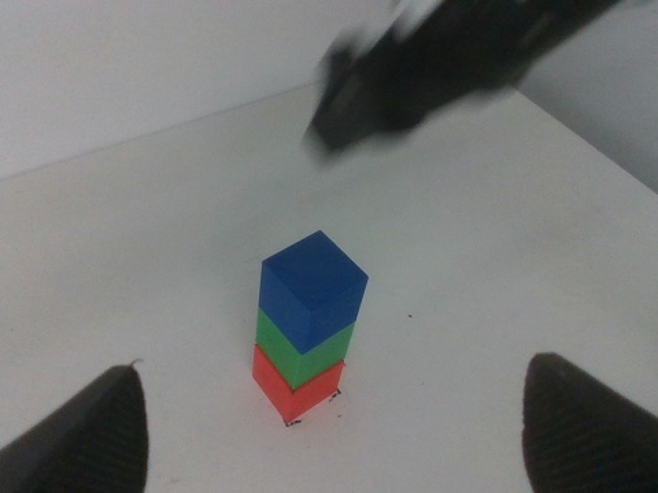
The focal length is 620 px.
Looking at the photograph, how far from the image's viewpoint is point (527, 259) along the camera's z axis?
0.65 meters

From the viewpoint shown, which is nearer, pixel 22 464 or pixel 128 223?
pixel 22 464

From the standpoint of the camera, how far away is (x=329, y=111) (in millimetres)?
323

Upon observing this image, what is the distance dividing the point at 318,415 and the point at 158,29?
0.42 metres

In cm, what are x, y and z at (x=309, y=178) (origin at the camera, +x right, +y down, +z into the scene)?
(-2.2, -7.6, 69.7)

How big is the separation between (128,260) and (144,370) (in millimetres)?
124

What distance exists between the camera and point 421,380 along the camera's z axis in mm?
536

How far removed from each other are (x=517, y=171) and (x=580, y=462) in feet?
2.21

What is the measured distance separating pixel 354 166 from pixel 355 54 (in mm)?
414

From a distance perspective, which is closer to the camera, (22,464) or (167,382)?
(22,464)

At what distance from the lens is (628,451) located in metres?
0.09

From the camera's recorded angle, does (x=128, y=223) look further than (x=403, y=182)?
No

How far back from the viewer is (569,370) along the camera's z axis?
0.358 feet

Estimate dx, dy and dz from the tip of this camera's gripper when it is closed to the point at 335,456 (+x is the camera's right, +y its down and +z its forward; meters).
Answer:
(0.004, 0.131, 0.360)

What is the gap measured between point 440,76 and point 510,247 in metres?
0.40

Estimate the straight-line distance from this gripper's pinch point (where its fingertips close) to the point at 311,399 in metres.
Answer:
0.38

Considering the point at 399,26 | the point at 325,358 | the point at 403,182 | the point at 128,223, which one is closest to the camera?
the point at 399,26

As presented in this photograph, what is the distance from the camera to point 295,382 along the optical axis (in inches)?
17.62

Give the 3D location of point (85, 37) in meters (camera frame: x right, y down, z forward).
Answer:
(-0.234, -0.201, 0.594)

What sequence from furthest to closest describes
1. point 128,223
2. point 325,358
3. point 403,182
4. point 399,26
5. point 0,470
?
point 403,182
point 128,223
point 325,358
point 399,26
point 0,470

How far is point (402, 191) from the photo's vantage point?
693mm

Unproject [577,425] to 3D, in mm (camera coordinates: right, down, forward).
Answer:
(39, 28, 98)

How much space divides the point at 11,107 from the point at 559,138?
0.63 meters

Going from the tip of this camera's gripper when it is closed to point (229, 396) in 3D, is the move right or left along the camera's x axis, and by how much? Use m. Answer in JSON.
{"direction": "left", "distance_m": 0.082}

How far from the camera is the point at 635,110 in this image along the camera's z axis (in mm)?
854

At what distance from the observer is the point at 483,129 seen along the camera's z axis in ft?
2.57

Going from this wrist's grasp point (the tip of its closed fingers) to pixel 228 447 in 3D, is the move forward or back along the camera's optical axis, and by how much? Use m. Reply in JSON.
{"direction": "forward", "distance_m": 0.353}
